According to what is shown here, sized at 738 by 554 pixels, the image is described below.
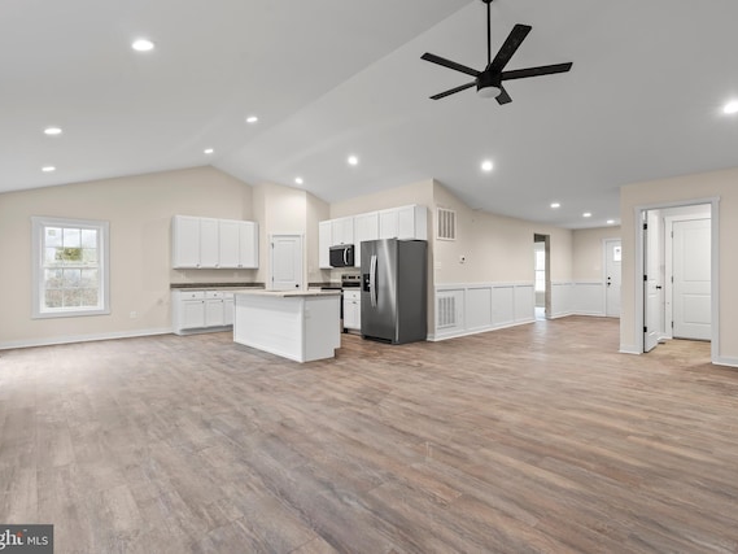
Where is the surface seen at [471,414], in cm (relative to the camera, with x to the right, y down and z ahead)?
(83, 111, 319)

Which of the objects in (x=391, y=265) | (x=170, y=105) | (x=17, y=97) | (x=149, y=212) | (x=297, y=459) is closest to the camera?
(x=297, y=459)

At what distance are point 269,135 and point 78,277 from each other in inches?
166

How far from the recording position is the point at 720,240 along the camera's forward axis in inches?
190

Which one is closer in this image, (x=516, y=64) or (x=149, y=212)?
(x=516, y=64)

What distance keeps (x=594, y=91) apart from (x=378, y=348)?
13.9 ft

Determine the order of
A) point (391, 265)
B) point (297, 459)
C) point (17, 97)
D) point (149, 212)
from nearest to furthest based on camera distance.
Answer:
point (297, 459) → point (17, 97) → point (391, 265) → point (149, 212)

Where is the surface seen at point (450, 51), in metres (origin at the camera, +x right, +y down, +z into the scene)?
(0.78, -2.14, 3.75)

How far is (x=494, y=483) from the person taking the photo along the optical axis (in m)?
2.14

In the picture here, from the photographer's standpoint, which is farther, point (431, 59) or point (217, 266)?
point (217, 266)

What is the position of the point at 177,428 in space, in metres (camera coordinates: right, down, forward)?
(-1.43, 1.13, 3.01)

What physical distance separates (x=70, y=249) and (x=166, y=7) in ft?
19.9

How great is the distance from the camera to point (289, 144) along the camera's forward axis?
6687mm

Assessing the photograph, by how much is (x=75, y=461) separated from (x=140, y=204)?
6279mm

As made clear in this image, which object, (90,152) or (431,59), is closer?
(431,59)

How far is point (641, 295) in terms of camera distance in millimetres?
5514

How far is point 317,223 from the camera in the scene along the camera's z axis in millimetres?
9118

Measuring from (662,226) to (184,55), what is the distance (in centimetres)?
756

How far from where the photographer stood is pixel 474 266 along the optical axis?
7.75 meters

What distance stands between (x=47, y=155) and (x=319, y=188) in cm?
459

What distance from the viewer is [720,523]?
5.80 ft

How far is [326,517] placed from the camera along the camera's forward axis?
1.87 metres

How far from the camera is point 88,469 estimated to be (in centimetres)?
238
